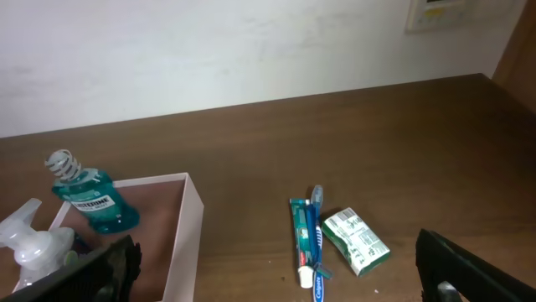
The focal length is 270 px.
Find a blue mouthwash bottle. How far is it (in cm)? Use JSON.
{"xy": [82, 187], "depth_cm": 38.0}
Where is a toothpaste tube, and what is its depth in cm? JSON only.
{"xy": [298, 204], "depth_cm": 46.0}
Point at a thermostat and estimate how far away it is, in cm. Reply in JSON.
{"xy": [434, 13], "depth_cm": 56.9}
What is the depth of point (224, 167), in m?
0.557
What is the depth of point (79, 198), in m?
0.391
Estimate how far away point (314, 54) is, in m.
0.628
